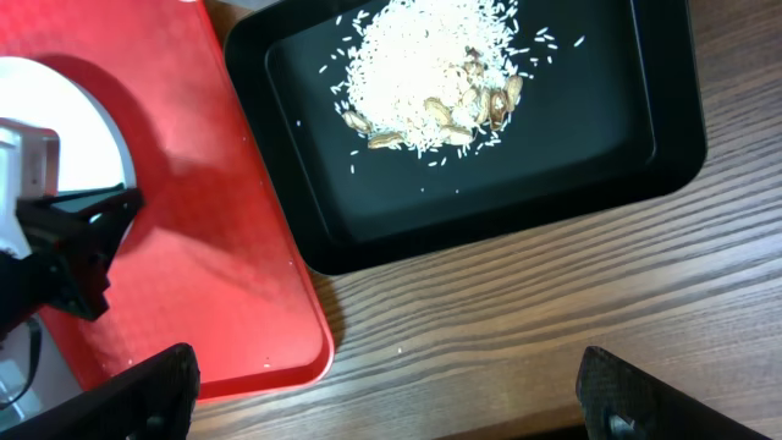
How far forward is the red tray at pixel (213, 291), measured from the fingertips along where the gripper points in m? Answer in JSON.
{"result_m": 0.233}
Please give the horizontal and the vertical move that line up the jaws with the black tray at pixel (601, 148). Use m. Answer in JSON. Positive means right and down.
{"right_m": 0.147, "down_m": -0.002}
Is the red tray at pixel (213, 291) positioned to the left or right of the gripper in this frame? Answer in JSON.
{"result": "left"}
Say the depth of the black tray at pixel (601, 148). Use m. Answer in JSON.
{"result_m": 0.273}
